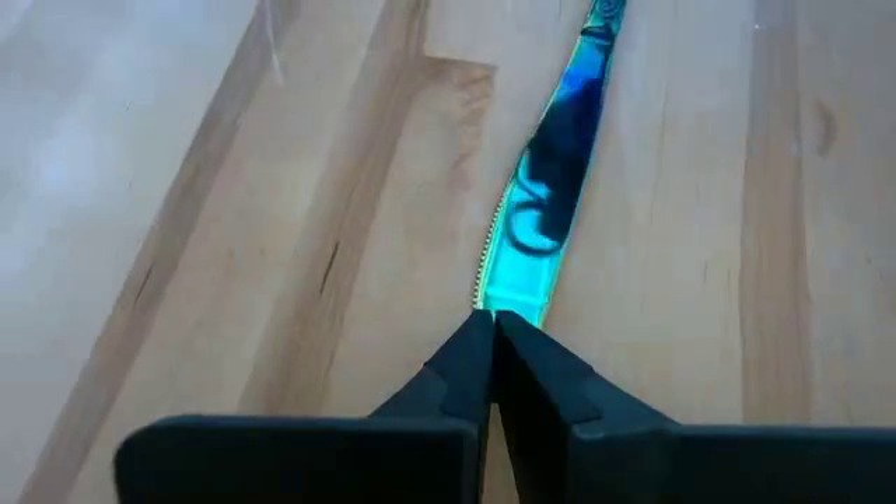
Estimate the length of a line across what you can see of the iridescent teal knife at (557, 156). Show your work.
Real size ≈ 1.7 cm
Opposite edges: (525, 147), (588, 165)
Size in pixels = √((588 - 525)² + (165 - 147)²) = 66 px
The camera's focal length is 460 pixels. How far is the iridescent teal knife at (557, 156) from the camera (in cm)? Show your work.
Distance from the camera = focal length · real size / size in pixels = 460 · 1.7 / 66 = 11.8 cm
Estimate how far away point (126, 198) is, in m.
0.117
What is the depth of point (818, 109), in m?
0.115
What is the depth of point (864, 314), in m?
0.101
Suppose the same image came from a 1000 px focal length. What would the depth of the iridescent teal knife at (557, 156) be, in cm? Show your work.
Distance from the camera = focal length · real size / size in pixels = 1000 · 1.7 / 66 = 25.8 cm
